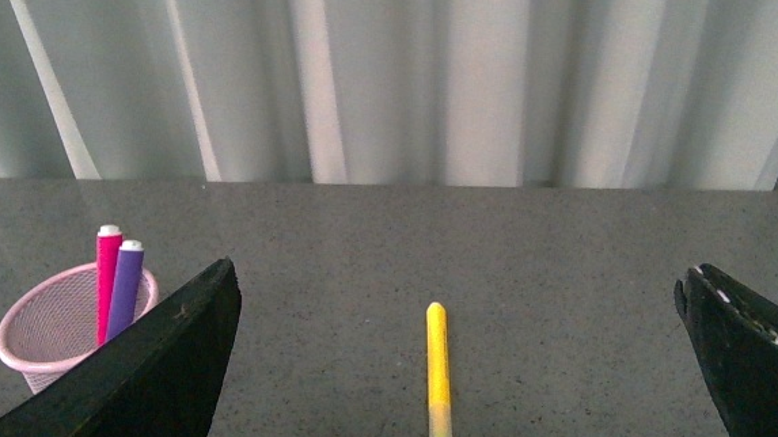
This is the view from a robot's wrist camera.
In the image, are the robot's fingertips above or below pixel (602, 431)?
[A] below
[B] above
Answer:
[B]
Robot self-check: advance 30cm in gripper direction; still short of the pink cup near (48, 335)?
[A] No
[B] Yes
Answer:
[A]
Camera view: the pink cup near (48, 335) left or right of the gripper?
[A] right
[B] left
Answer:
[B]
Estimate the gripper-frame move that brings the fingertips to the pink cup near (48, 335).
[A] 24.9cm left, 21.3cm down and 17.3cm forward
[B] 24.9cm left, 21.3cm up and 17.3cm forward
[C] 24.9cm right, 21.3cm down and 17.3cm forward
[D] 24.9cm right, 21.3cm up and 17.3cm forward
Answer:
[A]
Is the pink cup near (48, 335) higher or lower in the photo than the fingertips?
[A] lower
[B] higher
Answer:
[A]
